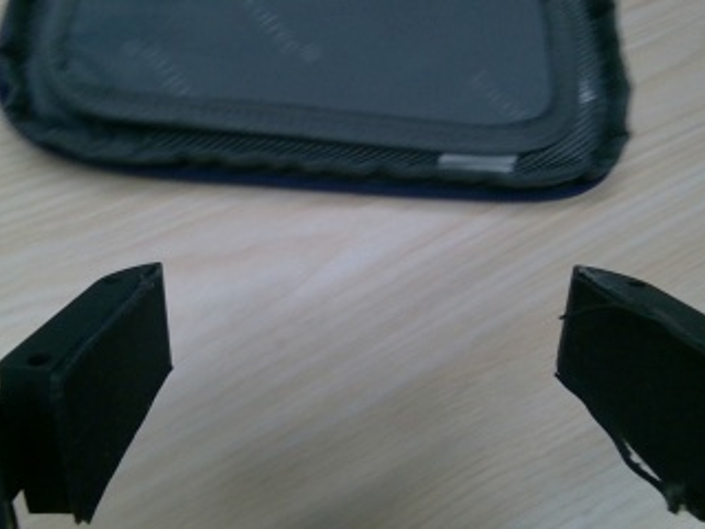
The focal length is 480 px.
Of the surface at (x=483, y=283) and the surface at (x=684, y=45), the lower depth value goes to the surface at (x=483, y=283).
The distance from the camera to the surface at (x=443, y=184) comes out to 16.7 centimetres.
Judging by eye, the surface at (x=424, y=342) is 14.5 centimetres from the camera.
The range from the camera to the surface at (x=448, y=435) is 13.2 centimetres.
The distance from the camera to the surface at (x=20, y=78) is 16.6 centimetres.
The estimated distance from the surface at (x=613, y=353) to the surface at (x=483, y=283) is 7.1 centimetres.
The surface at (x=613, y=353) is at a depth of 8.5 centimetres.
The surface at (x=684, y=45) and the surface at (x=443, y=184) are 14.5 centimetres apart.
